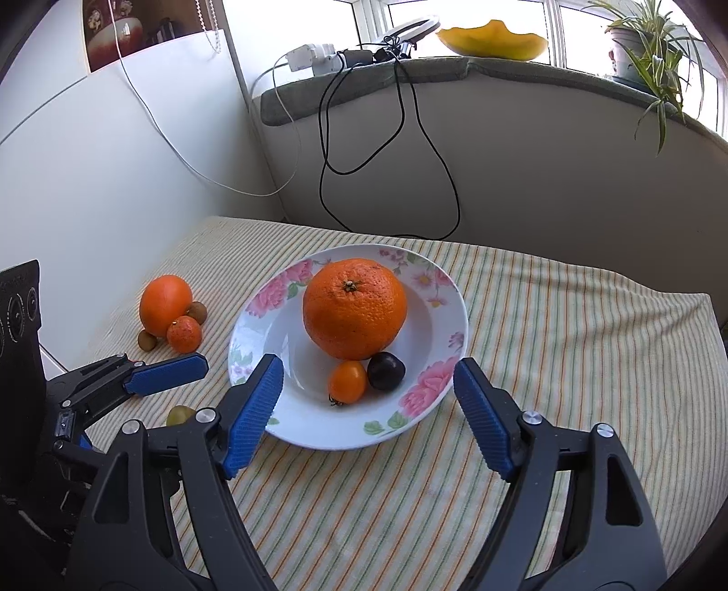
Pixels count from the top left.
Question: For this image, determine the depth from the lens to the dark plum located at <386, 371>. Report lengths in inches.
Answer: 6.7 in.

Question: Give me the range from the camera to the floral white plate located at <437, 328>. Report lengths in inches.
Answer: 7.5 in.

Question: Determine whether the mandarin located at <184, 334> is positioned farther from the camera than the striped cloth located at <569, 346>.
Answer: Yes.

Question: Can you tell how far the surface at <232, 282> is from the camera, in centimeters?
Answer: 30.9 cm.

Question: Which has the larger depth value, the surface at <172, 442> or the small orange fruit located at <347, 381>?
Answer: The small orange fruit located at <347, 381>.

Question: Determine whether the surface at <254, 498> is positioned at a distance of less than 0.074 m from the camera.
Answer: No.

